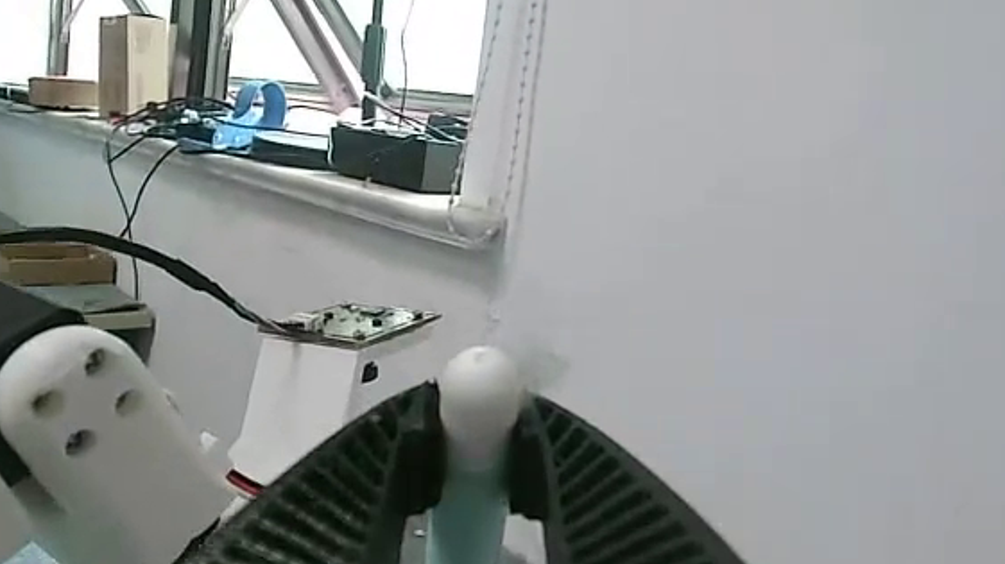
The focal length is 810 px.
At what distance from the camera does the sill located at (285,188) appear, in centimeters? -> 83.3 cm, roughly.
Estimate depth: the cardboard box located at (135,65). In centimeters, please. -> 117.7 cm.
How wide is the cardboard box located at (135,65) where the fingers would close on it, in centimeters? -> Looks like 10.1 cm.
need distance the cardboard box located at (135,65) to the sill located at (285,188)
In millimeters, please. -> approx 513 mm
